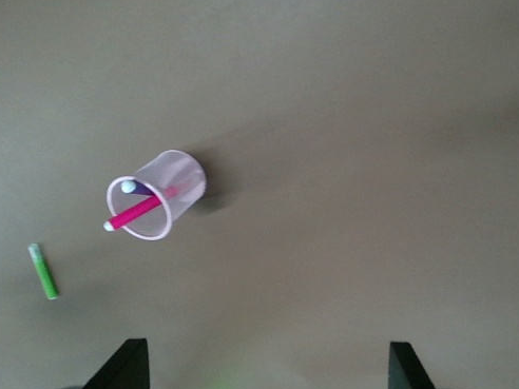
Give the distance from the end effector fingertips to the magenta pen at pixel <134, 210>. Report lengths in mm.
It measures 406mm.
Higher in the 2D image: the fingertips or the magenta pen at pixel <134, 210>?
In the 2D image, the magenta pen at pixel <134, 210> appears higher than the fingertips.
